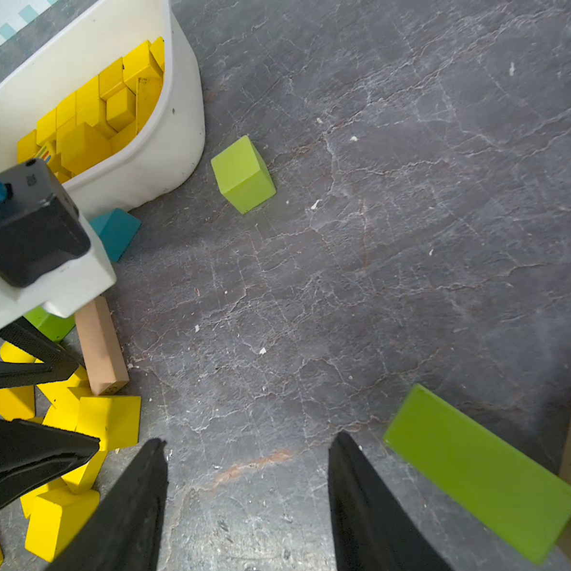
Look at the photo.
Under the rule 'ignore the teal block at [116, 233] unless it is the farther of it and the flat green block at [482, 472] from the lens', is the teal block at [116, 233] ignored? no
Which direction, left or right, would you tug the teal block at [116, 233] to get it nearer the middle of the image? right
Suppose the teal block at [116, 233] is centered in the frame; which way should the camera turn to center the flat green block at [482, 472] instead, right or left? right
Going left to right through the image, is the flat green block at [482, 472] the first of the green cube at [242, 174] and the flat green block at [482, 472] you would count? no
